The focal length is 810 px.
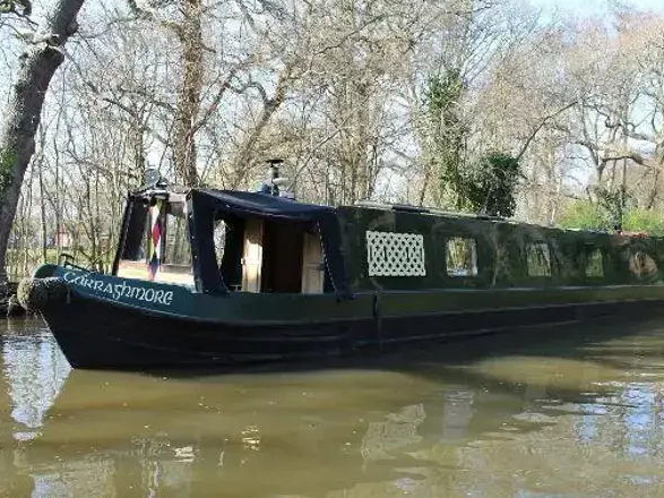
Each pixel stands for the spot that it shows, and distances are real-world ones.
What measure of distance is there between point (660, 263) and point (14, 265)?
42.1 ft

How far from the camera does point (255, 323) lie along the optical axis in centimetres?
834

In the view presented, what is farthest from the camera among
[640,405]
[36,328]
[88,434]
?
[36,328]

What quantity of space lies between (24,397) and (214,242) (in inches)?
93.0

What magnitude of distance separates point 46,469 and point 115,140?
34.2ft

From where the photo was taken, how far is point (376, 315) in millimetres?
9631

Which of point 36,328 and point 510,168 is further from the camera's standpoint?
point 510,168

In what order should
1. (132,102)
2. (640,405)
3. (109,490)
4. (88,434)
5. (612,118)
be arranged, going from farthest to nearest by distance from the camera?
(612,118), (132,102), (640,405), (88,434), (109,490)

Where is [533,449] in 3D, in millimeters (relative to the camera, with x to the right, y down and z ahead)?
(1438, 1434, 5767)

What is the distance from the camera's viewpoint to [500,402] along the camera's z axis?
743 centimetres

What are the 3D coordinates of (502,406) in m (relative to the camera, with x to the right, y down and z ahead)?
(1.53, 1.42, 7.25)

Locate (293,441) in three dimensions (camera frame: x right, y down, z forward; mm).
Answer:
(-278, 1396, 5849)

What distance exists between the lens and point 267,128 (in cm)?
1615

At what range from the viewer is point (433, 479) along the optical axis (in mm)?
5046

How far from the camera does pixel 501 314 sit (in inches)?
464

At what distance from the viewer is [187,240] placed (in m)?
8.66

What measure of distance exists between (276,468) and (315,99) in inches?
457

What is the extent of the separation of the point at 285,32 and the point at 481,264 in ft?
17.9

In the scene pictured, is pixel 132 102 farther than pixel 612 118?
No

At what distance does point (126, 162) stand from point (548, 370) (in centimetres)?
884

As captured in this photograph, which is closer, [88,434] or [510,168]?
[88,434]

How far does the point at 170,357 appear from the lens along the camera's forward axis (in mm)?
8177

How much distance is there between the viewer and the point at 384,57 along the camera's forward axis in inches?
615
